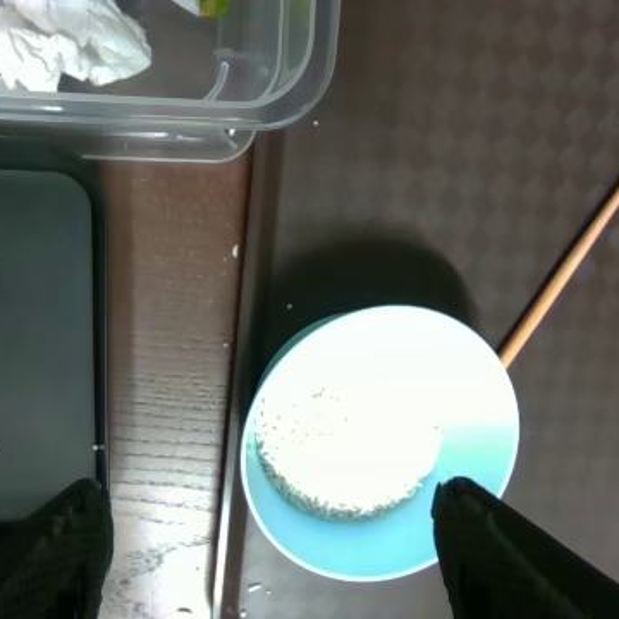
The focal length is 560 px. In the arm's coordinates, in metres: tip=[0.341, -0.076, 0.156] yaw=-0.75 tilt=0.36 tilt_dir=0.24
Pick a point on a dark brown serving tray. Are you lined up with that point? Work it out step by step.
Dark brown serving tray: pixel (430, 186)
Where the gripper would land: (194, 329)
Gap right in the image ≈ 0.109 m
Gap up in the image ≈ 0.065 m
Image right, in the arm's axes = (cos(yaw), sin(yaw)) = (cos(-0.75), sin(-0.75)) = (0.732, -0.682)
Image up, in the arm's axes = (-sin(yaw), cos(yaw)) = (0.682, 0.732)
Move = gap right × image right + gap up × image up = 0.109 × (0.732, -0.682) + 0.065 × (0.682, 0.732) = (0.124, -0.027) m
Goal = tip + move = (0.341, -0.076) + (0.124, -0.027) = (0.465, -0.103) m
Length of the move = √(0.124² + (-0.027)²) = 0.127 m
Lined up (within 0.02 m)? 0.127 ≥ 0.02, so no
